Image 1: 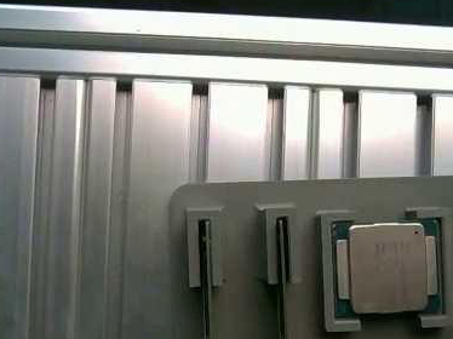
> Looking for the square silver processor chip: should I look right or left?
Right.
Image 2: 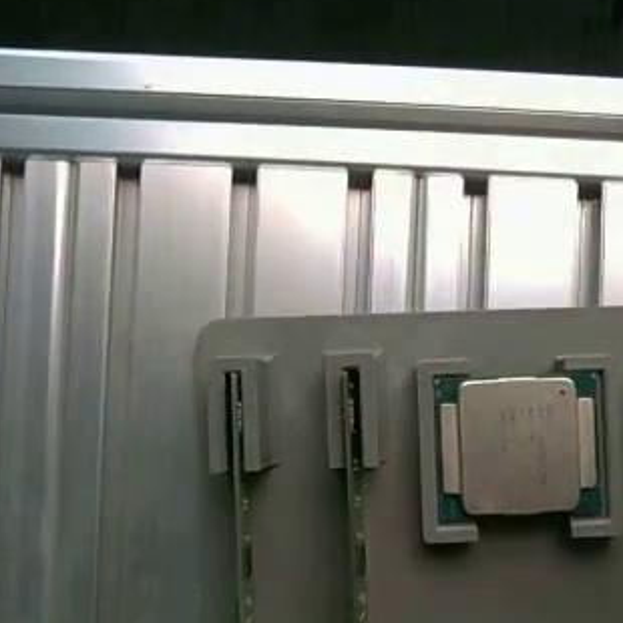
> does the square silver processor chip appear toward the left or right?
Right.
